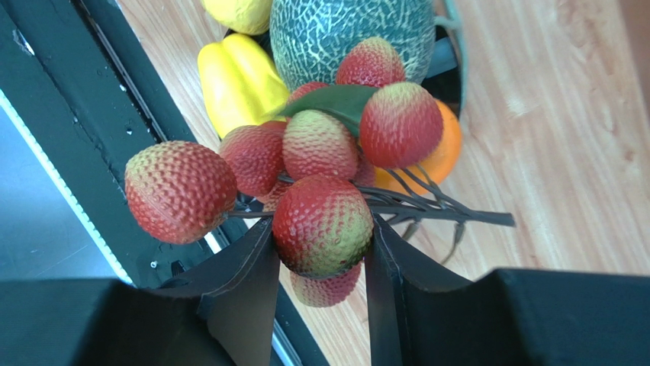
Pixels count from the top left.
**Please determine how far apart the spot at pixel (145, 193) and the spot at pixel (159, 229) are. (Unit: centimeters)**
About 1.3 centimeters.

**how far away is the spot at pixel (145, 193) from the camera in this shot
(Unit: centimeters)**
About 10.5 centimeters.

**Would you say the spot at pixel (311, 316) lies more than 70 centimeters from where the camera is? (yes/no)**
No.

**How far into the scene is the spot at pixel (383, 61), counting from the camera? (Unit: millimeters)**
Maybe 161 millimeters.

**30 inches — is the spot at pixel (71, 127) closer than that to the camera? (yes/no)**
Yes.

